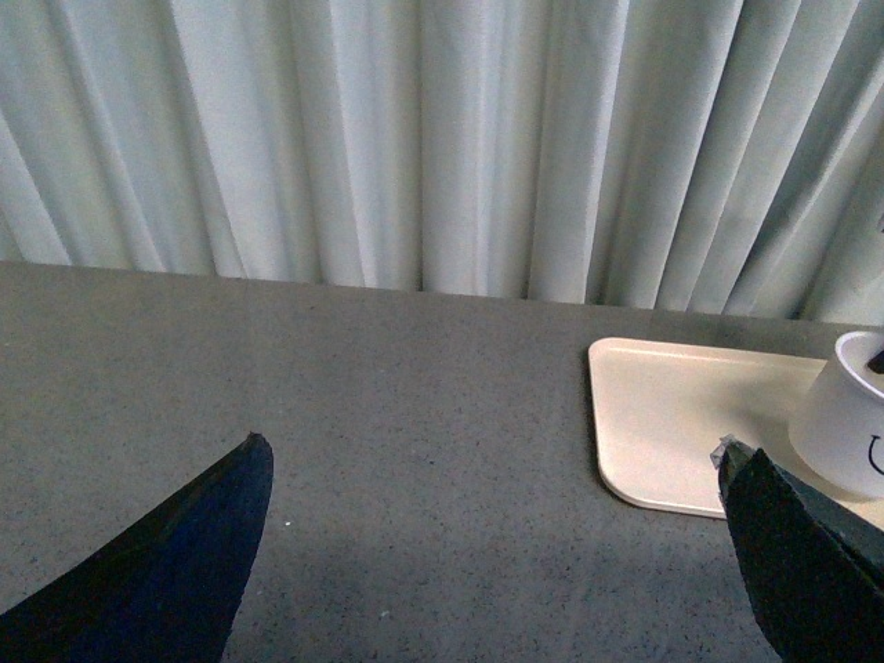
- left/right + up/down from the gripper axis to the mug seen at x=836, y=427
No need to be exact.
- right: 25 cm and down: 16 cm
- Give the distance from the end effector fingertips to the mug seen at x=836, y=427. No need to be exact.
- 36 cm
